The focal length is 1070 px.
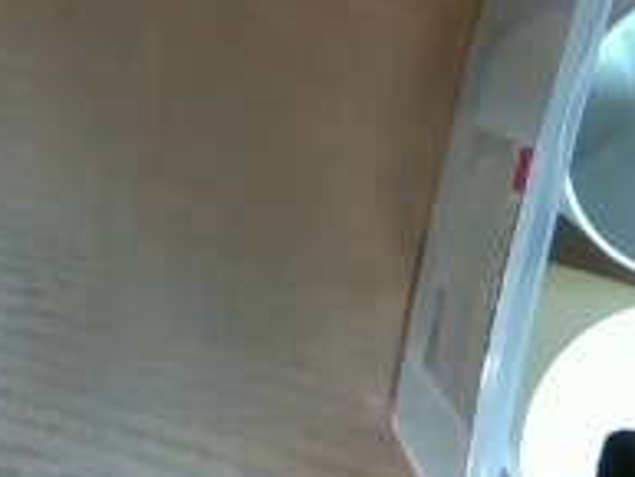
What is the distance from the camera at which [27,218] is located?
1.099 ft

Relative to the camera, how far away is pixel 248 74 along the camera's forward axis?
1.117ft

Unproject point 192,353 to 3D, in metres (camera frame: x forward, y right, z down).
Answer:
(0.359, -0.042, 0.037)

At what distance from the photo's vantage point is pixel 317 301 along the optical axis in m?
0.365

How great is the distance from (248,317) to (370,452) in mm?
66

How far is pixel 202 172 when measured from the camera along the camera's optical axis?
34.5 cm

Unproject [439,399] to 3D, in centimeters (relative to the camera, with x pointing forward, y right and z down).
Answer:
(33.4, 3.5, 4.7)

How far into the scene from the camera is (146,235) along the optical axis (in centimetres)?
34.5

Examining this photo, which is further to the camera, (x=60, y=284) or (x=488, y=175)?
(x=60, y=284)

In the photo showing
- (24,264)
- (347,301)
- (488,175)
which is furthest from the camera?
(347,301)

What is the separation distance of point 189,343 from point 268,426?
0.040 meters

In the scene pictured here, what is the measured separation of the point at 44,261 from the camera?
34.0cm

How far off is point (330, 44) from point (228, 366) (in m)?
0.112

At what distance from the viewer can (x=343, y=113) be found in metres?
0.351

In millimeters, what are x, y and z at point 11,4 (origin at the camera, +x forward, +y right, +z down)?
(317, -95, -72)

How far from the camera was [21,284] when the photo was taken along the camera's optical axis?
13.37 inches

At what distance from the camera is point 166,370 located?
358 mm

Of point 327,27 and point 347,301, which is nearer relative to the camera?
point 327,27

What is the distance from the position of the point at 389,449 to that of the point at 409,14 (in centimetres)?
14.9

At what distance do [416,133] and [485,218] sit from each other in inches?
2.29

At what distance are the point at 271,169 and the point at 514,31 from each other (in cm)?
8.8

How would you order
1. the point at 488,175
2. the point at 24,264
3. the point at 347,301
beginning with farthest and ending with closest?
the point at 347,301 → the point at 24,264 → the point at 488,175
